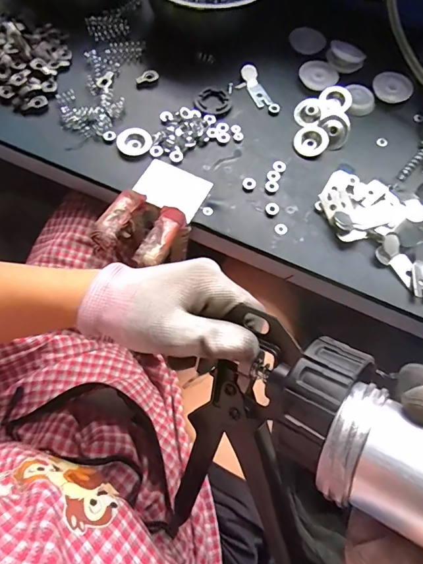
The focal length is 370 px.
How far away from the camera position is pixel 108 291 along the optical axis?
242 millimetres

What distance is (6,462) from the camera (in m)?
0.271

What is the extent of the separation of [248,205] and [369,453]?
297mm

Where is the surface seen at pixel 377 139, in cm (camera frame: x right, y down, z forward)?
(20.4, -17.5, 45.0)

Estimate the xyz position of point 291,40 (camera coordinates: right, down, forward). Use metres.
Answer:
(0.107, -0.322, 0.490)

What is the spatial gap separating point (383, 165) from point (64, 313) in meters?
0.392

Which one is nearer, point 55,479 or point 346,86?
point 55,479

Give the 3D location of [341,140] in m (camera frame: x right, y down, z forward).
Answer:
(0.156, -0.170, 0.441)

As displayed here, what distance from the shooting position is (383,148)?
0.447m

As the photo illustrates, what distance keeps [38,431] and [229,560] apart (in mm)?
221

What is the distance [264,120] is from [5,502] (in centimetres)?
44.7

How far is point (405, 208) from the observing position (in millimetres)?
397

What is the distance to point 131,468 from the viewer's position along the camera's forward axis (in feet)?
1.085

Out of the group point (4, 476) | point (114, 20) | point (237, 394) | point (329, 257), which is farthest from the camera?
point (114, 20)

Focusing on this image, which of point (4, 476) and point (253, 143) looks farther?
point (253, 143)

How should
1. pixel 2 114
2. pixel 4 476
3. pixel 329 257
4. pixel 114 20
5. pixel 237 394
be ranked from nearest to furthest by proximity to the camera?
pixel 237 394 < pixel 4 476 < pixel 329 257 < pixel 2 114 < pixel 114 20

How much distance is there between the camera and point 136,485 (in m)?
0.323

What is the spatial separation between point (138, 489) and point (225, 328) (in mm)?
196

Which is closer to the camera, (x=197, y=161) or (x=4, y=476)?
(x=4, y=476)

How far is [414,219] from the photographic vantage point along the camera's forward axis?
0.394 m

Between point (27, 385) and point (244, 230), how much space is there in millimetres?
272

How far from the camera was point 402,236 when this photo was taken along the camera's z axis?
1.271 ft

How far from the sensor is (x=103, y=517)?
243mm
